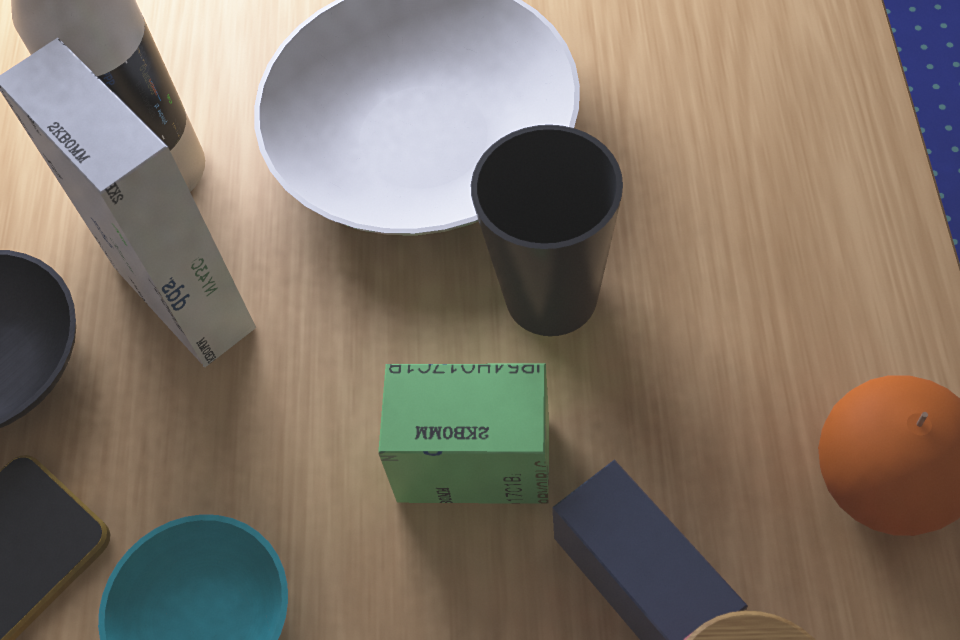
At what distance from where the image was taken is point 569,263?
567 millimetres

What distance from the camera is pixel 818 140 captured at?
0.695 meters

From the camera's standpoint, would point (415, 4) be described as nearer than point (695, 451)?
No

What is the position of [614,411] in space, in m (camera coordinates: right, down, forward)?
(0.070, 0.047, 0.621)

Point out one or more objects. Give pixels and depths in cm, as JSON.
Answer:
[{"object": "block", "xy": [639, 558], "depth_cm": 53.5}, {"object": "cup", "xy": [548, 207], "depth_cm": 63.0}]

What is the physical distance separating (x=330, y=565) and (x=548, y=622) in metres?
0.111

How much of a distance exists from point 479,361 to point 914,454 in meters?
0.226

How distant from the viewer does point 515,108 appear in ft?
2.343

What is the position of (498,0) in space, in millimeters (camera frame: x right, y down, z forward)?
(11, -192, 719)

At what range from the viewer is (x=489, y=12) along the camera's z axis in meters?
0.725

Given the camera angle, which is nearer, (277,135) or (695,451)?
(695,451)

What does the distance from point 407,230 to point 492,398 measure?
0.125 m

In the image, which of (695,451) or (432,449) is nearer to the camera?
(432,449)

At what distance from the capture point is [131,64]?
61.6cm

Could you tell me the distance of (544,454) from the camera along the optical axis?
54.4cm

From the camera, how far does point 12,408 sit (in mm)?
641

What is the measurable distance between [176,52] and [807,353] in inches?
17.10

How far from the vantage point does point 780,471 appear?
598 mm
